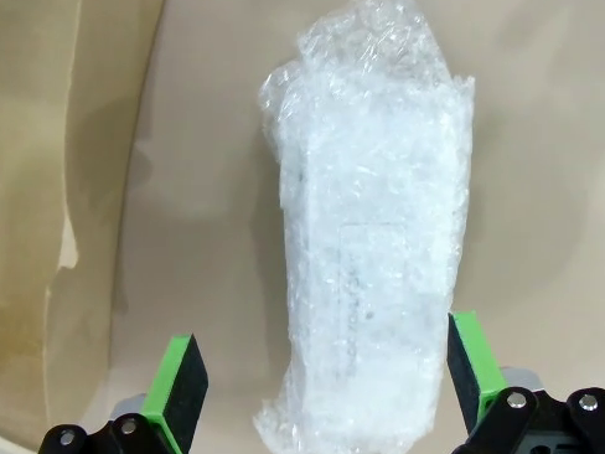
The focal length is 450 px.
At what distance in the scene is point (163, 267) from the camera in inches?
9.06

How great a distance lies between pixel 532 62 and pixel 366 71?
0.127 m

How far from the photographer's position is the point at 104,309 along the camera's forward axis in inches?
8.86

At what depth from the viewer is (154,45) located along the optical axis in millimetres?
192

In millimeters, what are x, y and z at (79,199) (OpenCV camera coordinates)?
(-82, -10, 153)

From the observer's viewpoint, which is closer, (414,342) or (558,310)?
(414,342)

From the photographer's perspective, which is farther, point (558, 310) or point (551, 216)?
point (558, 310)

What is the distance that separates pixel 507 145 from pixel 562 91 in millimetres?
42

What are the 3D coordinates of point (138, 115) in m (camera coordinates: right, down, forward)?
(-0.079, -0.053, 0.203)

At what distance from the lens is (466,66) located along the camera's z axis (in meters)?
0.192

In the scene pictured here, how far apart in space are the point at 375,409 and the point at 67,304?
0.129 m

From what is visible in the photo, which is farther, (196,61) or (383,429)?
(196,61)

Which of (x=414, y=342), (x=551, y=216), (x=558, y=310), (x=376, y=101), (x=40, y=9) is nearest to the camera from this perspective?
(x=376, y=101)

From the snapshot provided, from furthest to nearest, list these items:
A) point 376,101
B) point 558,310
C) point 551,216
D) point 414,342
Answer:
point 558,310 > point 551,216 > point 414,342 > point 376,101

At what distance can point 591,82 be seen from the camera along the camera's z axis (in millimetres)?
192

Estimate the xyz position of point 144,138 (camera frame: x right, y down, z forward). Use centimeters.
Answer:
(-7.7, -4.2, 20.7)

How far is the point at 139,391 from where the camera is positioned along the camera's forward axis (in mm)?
260

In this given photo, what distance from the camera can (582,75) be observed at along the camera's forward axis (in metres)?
0.191

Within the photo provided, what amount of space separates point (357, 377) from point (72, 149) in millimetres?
126

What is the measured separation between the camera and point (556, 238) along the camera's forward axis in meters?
0.221

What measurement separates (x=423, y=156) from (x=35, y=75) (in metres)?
0.192

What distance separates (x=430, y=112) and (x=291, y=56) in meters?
0.094

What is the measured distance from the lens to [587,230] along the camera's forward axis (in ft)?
0.719
